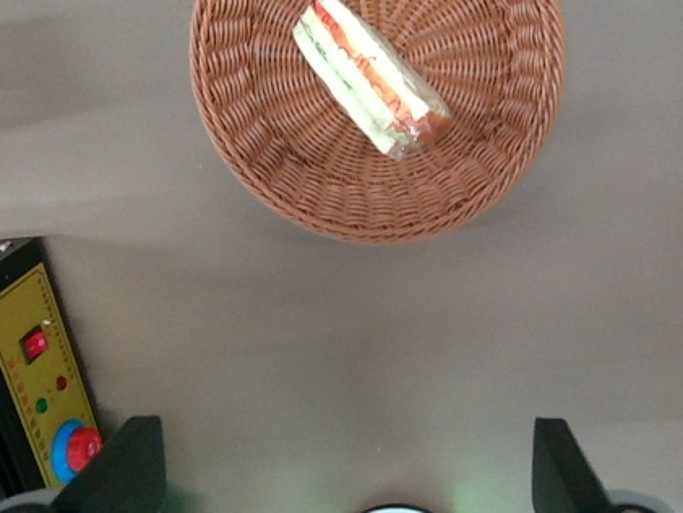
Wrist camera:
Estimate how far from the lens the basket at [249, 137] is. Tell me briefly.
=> About 540 millimeters from the camera.
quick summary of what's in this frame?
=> A wrapped sandwich sits in a round reddish-brown woven basket on a plain grey surface, with a yellow and black control panel at the left and two dark gripper fingers at the bottom.
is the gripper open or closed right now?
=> It's open, with the two dark fingers well apart.
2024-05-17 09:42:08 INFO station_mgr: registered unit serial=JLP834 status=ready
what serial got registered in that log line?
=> The registered serial is JLP834.
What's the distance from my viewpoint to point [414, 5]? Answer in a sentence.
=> Point [414, 5] sits about 497 millimeters away.
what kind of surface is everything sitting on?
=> It's a plain, smooth greyish surface.
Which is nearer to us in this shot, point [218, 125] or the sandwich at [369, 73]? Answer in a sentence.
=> The sandwich at [369, 73] is closer.
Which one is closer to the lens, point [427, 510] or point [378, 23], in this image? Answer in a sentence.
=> Point [378, 23] is the nearer one.
